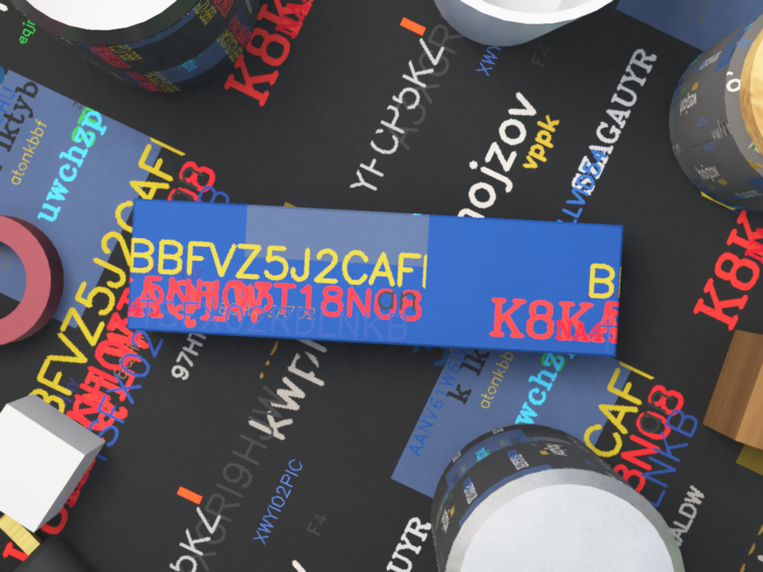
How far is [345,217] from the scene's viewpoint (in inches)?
17.18

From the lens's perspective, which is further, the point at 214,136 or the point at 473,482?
the point at 214,136

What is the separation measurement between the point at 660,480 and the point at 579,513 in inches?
4.77

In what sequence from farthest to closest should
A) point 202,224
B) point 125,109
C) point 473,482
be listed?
point 125,109, point 202,224, point 473,482

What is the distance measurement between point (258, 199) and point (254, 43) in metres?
0.061

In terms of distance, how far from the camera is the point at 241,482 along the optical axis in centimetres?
47.8

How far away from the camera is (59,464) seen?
1.455ft

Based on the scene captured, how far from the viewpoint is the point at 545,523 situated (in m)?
0.367

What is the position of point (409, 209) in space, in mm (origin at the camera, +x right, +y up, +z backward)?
(11, 30, -475)

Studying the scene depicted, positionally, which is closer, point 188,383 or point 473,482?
point 473,482

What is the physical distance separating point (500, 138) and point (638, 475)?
143mm

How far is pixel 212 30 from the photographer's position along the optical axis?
40.8cm

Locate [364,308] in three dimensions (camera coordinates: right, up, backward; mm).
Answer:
(-6, -8, -437)

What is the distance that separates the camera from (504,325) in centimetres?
43.7

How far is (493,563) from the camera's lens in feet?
1.206

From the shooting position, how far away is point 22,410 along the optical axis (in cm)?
44.8

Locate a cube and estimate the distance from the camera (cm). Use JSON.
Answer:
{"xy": [41, 459], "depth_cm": 44.3}

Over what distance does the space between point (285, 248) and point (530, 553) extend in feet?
0.464
